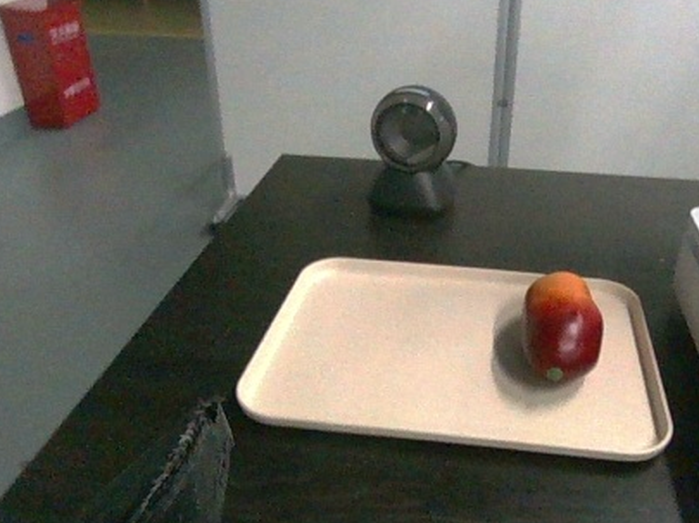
**I'm about to grab the mango. How wide is it?**
5.7 cm

